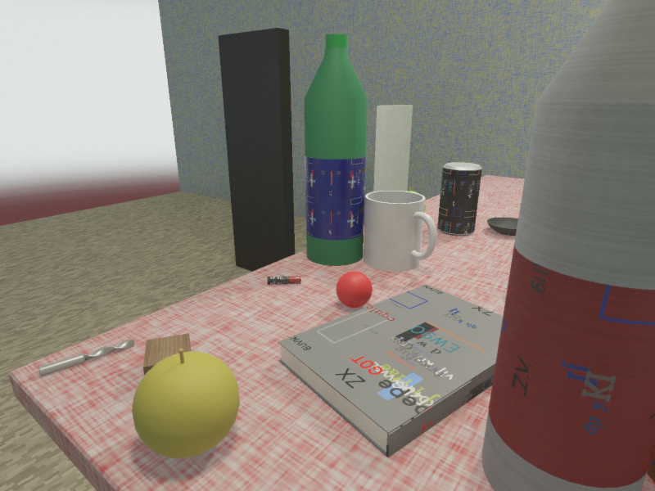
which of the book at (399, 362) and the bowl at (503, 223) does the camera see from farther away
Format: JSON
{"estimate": "bowl"}
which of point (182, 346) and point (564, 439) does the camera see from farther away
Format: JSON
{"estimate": "point (182, 346)"}
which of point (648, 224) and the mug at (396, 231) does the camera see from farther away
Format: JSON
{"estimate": "mug at (396, 231)"}
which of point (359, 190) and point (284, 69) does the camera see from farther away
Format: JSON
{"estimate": "point (284, 69)"}
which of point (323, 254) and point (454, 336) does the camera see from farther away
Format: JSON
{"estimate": "point (323, 254)"}
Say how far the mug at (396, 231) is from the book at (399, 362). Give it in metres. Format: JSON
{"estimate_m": 0.253}
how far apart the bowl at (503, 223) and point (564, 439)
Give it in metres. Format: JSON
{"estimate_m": 0.630}
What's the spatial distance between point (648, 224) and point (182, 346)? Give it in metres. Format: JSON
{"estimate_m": 0.349}
